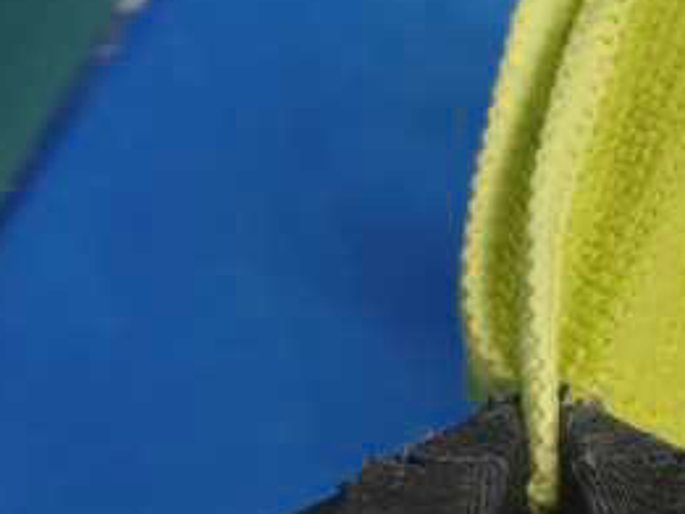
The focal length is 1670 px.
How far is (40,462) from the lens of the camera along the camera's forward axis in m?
0.298

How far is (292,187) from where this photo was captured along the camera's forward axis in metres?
0.312

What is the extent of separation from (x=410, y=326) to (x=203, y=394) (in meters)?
0.039

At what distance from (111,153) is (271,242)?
38mm

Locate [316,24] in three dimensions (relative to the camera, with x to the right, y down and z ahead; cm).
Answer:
(-0.5, -4.4, 32.6)

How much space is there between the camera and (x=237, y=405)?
296mm

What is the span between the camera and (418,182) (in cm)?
30.7

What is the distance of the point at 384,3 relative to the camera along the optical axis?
32.5cm

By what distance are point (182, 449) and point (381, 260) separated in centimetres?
4.9

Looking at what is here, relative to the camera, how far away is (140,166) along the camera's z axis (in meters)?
0.321

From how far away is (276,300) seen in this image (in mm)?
303

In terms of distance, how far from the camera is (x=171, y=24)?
33.2 cm

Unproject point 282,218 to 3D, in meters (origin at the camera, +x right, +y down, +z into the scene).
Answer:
(-0.011, -0.007, 0.310)

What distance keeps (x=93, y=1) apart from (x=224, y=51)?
0.095 ft

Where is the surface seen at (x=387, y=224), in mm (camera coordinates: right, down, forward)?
(8, -6, 305)

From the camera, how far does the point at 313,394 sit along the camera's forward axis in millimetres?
293
